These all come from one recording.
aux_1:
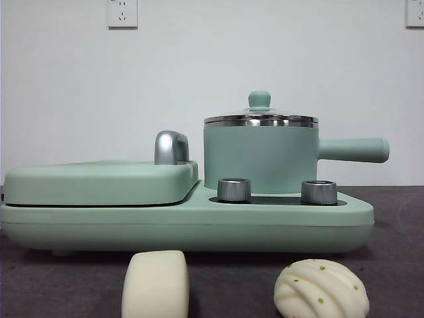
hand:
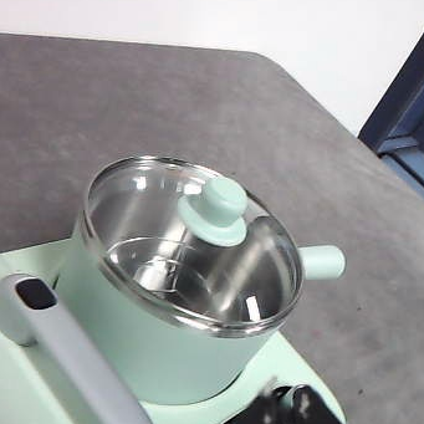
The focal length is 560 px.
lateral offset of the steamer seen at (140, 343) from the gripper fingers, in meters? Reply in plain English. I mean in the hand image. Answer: Something like 0.090 metres left.
